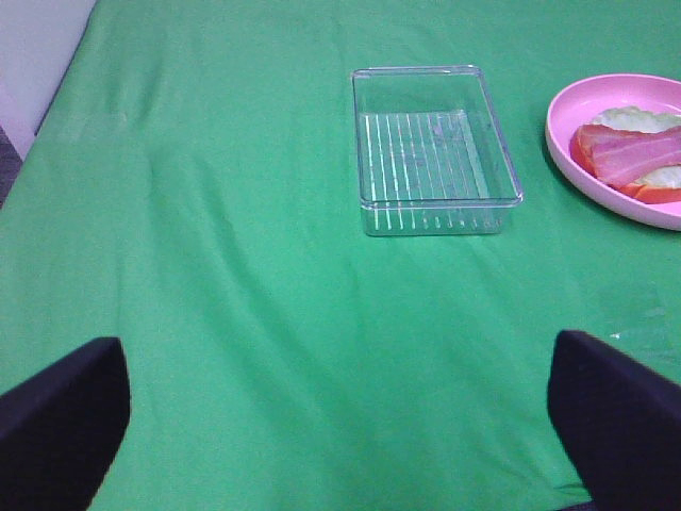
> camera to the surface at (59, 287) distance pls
About 17 in from the camera.
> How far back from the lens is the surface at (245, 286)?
The depth is 17 in.
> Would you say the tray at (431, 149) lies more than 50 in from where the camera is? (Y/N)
N
